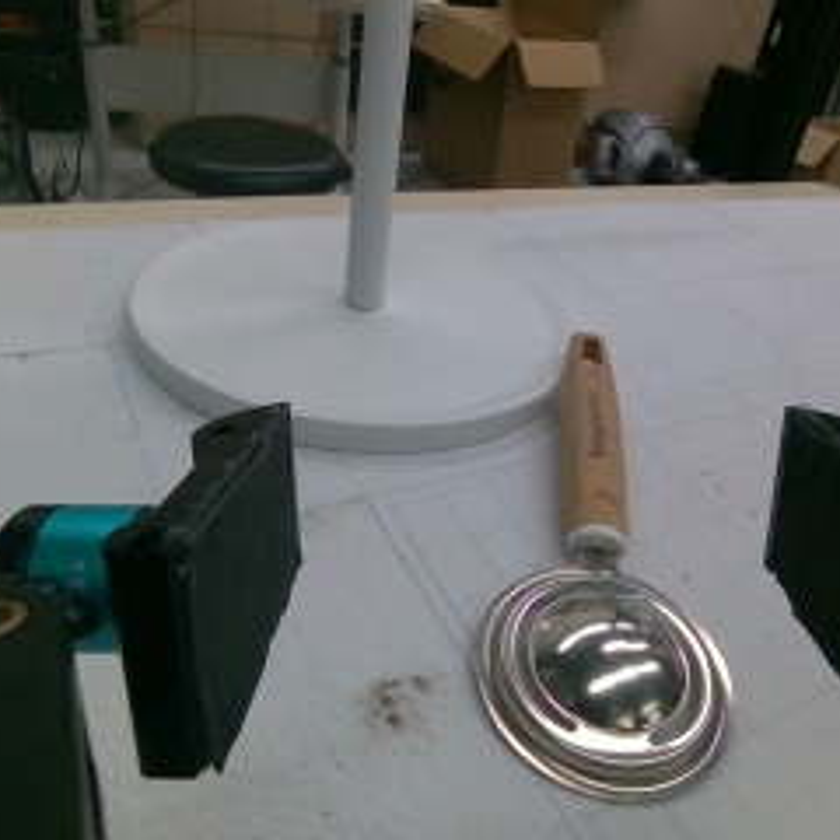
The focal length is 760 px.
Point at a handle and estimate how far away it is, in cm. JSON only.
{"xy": [589, 390], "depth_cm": 30.7}
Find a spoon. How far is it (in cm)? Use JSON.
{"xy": [603, 677], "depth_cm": 21.8}
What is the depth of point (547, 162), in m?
2.420
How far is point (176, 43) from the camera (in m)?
2.214
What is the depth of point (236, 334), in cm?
32.6
